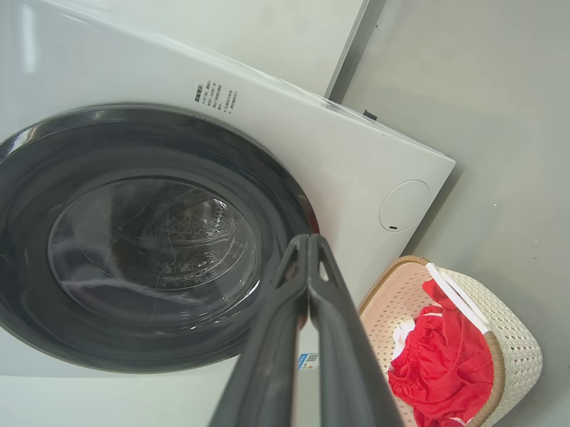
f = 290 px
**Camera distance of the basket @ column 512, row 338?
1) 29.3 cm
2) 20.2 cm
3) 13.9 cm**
1

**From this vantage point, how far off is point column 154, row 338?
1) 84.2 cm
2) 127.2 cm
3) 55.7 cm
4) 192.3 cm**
3

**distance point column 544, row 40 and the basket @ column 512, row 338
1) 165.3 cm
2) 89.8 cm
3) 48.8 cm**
3

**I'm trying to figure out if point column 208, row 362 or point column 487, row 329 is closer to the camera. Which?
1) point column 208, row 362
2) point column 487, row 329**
2

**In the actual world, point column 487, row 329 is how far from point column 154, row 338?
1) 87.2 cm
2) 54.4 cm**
2

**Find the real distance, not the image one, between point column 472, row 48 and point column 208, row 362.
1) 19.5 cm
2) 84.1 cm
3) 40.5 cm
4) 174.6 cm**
2

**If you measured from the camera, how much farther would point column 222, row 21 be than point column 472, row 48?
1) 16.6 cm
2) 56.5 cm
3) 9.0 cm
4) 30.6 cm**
4

